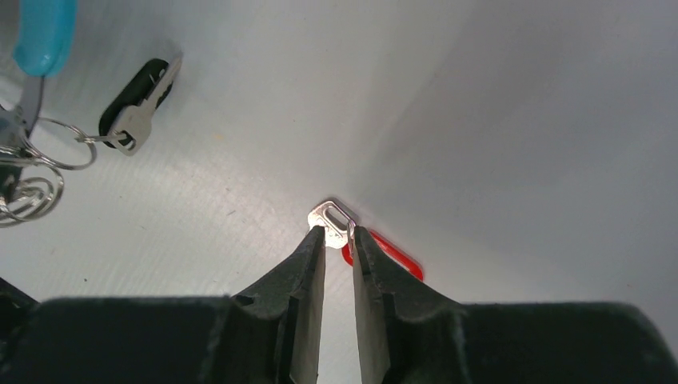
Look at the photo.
Q1. If they were matching objects, which would take up more pixels in this wrist-camera shot, the blue segment or the silver key at pixel (x=133, y=122)?
A1. the blue segment

Q2. With the least rotation, the arm should get the blue segment off the edge of the image. Should the camera yaw right or left?
A2. right

Q3. Suppose the lens is sharp at the distance of the silver key at pixel (x=133, y=122). Is the blue segment blurry from being behind the focus or in front of the focus?
A3. in front of the focus

Q4. If the camera pans steadily, which direction, right or left, keeps the blue segment in view the longest?
A4. left

Q5. Which half of the frame is the better place to drop a tool that must not touch the silver key at pixel (x=133, y=122), right or left?
A5. right

